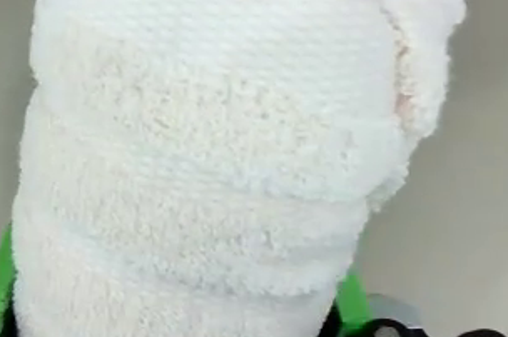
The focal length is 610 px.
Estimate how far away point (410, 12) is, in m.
0.079
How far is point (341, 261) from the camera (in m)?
0.092
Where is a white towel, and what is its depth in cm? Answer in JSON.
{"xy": [251, 9], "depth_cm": 7.2}
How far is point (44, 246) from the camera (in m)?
0.092
